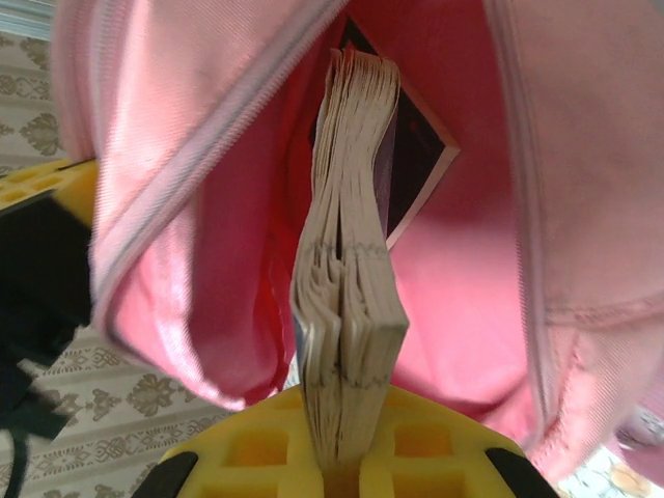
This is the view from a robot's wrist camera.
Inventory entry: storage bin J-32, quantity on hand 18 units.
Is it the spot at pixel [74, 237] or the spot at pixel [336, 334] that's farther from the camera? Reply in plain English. That would be the spot at pixel [74, 237].
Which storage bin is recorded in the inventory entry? The recorded storage bin is J-32.
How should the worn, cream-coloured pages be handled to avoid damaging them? They should be gripped gently but securely, keeping the pages together so that they do not bend or tear.
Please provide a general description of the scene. A yellow gripper holds a thick, worn stack of cream-coloured pages at the opening of a pink zippered bag. A dark, flat item with a lighter edge rests inside the bag. A surface with ornate, repeating motifs is visible in the background.
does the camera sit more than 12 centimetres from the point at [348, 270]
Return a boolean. false
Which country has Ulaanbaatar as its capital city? Ulaanbaatar is the capital city of Mongolia.
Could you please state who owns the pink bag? The photo does not show who owns the pink bag, so I cannot tell.
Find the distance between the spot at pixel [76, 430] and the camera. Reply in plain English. It's 59.8 centimetres away.
